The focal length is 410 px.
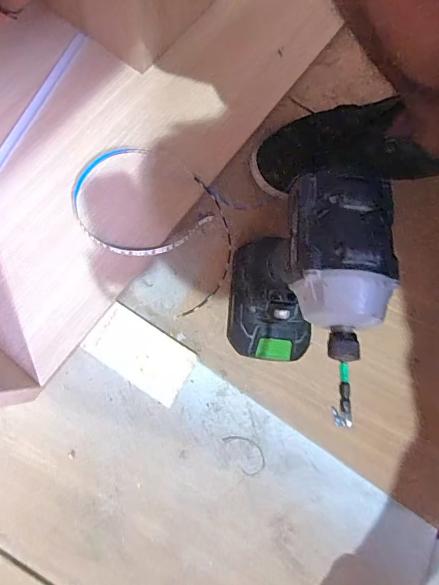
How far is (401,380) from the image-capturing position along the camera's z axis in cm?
50.1

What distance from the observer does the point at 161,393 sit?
0.44 meters

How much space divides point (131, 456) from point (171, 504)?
5.9cm

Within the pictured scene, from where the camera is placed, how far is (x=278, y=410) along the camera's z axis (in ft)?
1.55

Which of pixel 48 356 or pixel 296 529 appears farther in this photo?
pixel 296 529

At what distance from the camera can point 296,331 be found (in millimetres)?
439

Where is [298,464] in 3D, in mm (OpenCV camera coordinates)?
(76, 168, 468)

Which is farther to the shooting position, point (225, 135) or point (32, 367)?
point (225, 135)

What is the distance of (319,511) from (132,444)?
195 millimetres

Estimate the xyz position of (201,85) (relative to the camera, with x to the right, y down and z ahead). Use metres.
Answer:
(-0.022, -0.260, 0.486)

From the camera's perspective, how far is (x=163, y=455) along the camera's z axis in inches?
17.86

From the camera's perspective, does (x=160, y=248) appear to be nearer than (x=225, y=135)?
Yes

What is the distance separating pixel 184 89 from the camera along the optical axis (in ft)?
1.58

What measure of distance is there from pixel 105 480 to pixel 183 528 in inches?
3.46

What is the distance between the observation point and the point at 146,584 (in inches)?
17.00

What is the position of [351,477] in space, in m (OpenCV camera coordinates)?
(0.126, 0.178, 0.470)

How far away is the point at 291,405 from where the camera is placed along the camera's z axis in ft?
1.56

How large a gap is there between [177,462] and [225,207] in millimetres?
277

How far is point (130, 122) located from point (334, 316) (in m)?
0.34

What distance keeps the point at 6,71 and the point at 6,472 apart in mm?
459

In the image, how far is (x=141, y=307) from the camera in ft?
1.53
